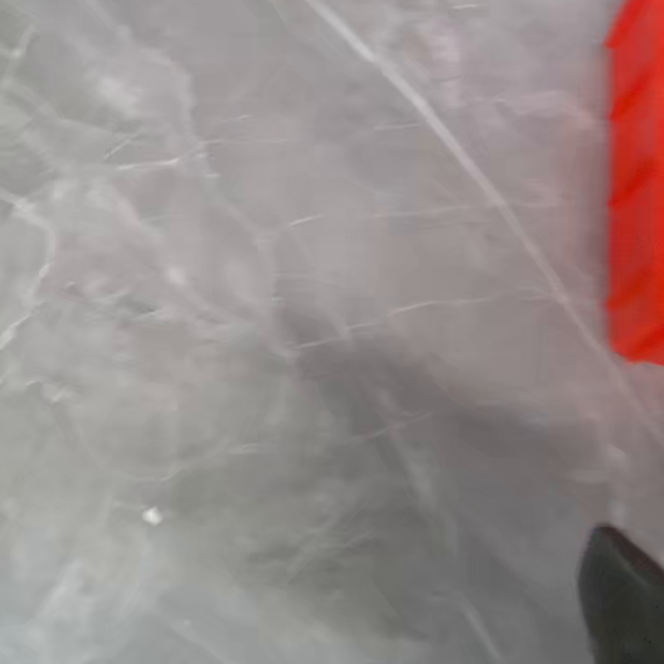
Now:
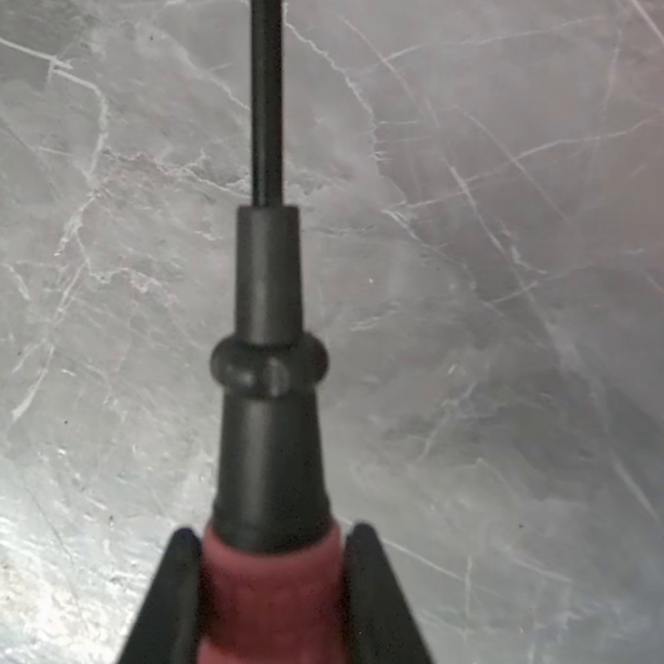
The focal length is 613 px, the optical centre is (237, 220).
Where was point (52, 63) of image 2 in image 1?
[17, 205]
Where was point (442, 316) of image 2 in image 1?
[315, 447]
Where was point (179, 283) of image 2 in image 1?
[86, 396]
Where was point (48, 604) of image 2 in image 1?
out of view
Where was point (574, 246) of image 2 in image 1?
[437, 394]
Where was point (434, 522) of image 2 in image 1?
[290, 653]
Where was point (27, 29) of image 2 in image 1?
[2, 177]
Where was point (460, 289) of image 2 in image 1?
[334, 424]
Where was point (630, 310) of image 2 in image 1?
[486, 457]
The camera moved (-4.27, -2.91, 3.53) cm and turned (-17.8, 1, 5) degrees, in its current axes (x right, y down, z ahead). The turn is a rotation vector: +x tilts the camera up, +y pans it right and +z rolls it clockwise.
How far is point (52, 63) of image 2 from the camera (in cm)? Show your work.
Match in image 1: (17, 205)
Lens distortion: small, but non-square pixels can throw off triangulation
Depth ≈ 24.6 cm
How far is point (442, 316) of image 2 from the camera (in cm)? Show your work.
Match in image 1: (315, 447)
Lens distortion: small, but non-square pixels can throw off triangulation
Depth ≈ 21.8 cm
